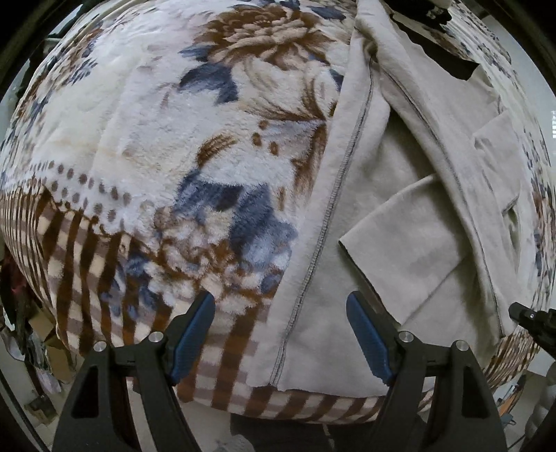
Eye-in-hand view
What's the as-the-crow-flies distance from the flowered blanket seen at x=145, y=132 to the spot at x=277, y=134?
21.9 centimetres.
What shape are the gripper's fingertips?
They are rounded, like smooth ovals.
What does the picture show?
Two dark gripper fingers reach over a grey garment lying on a patterned, floral blanket.
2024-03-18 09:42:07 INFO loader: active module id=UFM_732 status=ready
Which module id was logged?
UFM_732
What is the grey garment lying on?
a floral and checked blanket
